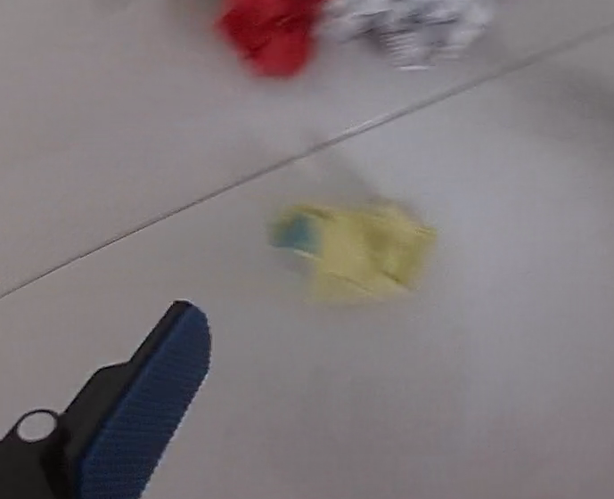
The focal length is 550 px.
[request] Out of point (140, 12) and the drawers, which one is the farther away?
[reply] This photo doesn't show any drawers.
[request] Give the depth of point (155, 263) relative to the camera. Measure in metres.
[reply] 0.227 metres
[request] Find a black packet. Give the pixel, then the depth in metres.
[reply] I don't see any black packet in this image.
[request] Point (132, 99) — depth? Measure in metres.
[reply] 0.253 metres
